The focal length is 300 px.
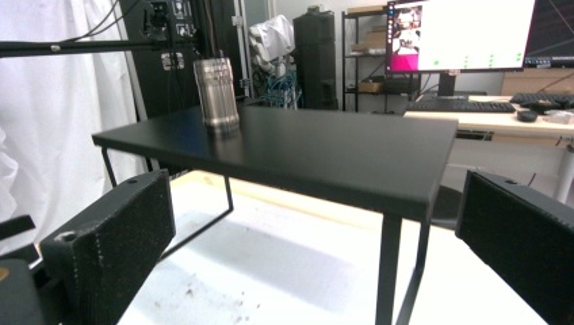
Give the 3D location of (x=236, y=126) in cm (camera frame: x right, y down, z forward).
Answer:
(-5.9, -4.1, 34.6)

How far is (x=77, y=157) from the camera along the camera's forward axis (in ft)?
5.256

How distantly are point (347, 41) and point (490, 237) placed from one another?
344.6 centimetres

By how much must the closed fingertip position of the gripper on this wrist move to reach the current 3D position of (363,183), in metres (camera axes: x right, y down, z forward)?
(0.042, 0.008, 0.082)

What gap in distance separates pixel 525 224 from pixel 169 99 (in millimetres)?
2188

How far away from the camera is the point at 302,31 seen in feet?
7.807

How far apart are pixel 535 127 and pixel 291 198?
97.4cm

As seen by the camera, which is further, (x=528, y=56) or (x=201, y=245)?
(x=528, y=56)

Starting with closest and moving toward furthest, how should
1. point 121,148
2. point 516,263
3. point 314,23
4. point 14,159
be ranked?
point 516,263 < point 121,148 < point 14,159 < point 314,23

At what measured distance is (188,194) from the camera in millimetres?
679

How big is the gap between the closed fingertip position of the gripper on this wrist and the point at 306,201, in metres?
0.505

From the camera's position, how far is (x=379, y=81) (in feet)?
9.831

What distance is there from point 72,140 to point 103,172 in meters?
0.232

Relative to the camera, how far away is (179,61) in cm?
203.9

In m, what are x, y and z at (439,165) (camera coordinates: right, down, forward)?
(0.111, 0.003, 0.213)

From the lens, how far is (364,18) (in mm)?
3075

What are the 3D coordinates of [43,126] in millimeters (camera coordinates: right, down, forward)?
(-1245, -178, 1496)

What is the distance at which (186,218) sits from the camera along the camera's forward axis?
58.3 cm

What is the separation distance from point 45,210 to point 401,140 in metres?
1.882

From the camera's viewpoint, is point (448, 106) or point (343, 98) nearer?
point (448, 106)

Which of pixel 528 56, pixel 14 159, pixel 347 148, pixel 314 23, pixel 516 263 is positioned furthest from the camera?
pixel 314 23

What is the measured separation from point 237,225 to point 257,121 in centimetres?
24.5

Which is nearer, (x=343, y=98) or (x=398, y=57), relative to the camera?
(x=398, y=57)

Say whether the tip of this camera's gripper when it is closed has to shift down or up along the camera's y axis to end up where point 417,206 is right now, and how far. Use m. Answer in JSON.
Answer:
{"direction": "down", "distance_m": 0.020}

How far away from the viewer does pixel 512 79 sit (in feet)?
6.920

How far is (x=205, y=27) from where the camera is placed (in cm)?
131.7

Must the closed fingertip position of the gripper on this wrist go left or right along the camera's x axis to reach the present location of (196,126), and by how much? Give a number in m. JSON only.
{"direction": "left", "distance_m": 0.124}
